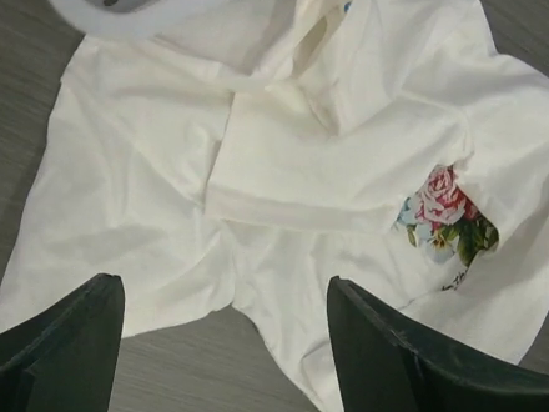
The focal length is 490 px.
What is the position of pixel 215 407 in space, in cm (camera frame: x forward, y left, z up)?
(38.1, 4.7, -16.1)

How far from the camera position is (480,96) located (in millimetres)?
418

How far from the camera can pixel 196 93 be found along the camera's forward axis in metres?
0.358

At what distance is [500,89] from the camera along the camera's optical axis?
0.430 meters

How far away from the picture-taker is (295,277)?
0.390m

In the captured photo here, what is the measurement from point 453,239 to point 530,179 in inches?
3.29

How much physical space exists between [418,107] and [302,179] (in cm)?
10.9

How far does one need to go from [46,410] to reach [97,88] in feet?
0.911

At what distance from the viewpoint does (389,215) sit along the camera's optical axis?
1.347 feet

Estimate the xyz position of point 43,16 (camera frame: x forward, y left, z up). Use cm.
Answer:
(32.5, 15.7, 12.8)

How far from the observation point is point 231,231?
0.366 m

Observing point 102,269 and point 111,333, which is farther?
point 102,269

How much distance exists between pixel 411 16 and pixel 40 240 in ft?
1.100

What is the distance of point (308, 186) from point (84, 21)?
20.4 centimetres

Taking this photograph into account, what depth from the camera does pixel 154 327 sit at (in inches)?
13.48

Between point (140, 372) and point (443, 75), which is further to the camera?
point (443, 75)

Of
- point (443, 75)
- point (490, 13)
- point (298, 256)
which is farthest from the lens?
point (490, 13)

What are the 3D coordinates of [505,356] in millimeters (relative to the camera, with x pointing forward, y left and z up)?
(404, -187, -122)

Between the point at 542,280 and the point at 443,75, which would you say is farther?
the point at 443,75

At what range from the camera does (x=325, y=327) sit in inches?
16.13

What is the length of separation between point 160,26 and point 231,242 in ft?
0.542

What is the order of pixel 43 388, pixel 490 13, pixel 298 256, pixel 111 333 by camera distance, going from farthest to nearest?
1. pixel 490 13
2. pixel 298 256
3. pixel 111 333
4. pixel 43 388

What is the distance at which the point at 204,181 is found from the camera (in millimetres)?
366
